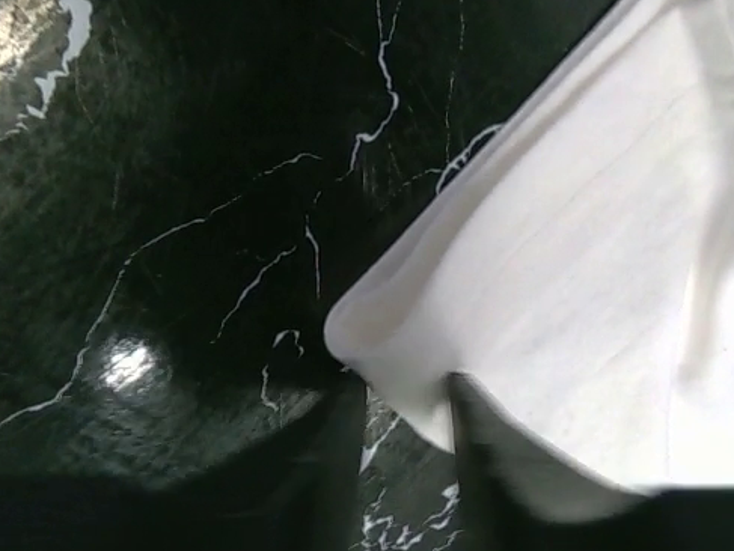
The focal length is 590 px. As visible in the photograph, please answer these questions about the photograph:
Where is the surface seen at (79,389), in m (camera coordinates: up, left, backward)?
(-0.025, 0.062, -0.130)

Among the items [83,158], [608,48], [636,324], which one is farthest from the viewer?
[636,324]

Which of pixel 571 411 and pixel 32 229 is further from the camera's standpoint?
pixel 571 411

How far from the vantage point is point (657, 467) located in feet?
0.63

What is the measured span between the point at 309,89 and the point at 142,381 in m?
0.07

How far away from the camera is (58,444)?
133mm

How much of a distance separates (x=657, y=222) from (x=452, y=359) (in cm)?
6.8

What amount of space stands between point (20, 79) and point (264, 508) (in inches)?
3.42

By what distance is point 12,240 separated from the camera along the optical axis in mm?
116

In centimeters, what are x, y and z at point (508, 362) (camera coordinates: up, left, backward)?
(-2.4, -3.9, -15.7)

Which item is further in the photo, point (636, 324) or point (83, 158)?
point (636, 324)

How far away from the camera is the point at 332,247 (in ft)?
0.44

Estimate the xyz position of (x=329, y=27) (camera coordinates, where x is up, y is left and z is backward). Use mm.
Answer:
(48, 7, -118)

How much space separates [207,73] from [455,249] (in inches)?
2.56

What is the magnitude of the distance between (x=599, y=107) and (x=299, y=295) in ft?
0.28

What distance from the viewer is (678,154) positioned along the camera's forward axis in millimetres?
150

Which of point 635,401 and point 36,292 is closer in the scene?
point 36,292

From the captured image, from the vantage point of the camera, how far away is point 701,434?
7.56 inches

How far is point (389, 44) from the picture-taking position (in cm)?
12.2

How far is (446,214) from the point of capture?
13.8 cm

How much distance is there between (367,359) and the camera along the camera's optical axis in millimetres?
145

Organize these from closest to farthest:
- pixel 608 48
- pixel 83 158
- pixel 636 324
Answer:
pixel 83 158 < pixel 608 48 < pixel 636 324

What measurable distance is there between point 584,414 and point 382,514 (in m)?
0.07
